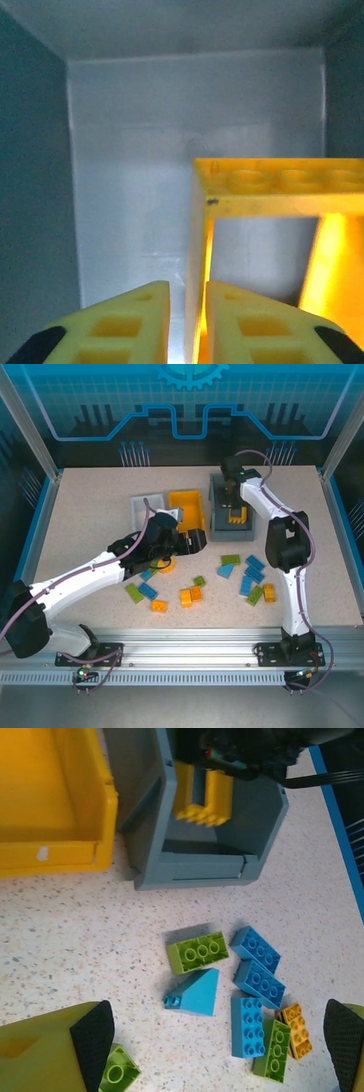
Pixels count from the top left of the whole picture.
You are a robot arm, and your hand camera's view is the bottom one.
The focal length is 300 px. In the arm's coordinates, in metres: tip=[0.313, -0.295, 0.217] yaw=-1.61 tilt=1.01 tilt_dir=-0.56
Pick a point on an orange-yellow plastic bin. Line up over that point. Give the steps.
Orange-yellow plastic bin: pixel (41, 857)
Going straight down, the gripper lands at: (70, 1017)
Error right in the image ≈ -0.049 m
Error up in the image ≈ 0.117 m
Image right, in the arm's axes = (cos(yaw), sin(yaw)) = (cos(-1.61), sin(-1.61)) = (-0.039, -0.999)
Image up, in the arm's axes = (-sin(yaw), cos(yaw)) = (0.999, -0.039)
Move = error right × image right + error up × image up = -0.049 × (-0.039, -0.999) + 0.117 × (0.999, -0.039) = (0.119, 0.044) m
Target = tip + move = (0.313, -0.295) + (0.119, 0.044) = (0.432, -0.251) m
Distance to move = √(0.119² + 0.044²) = 0.127 m
Already lined up (within 0.02 m)? 0.127 ≥ 0.02, so no
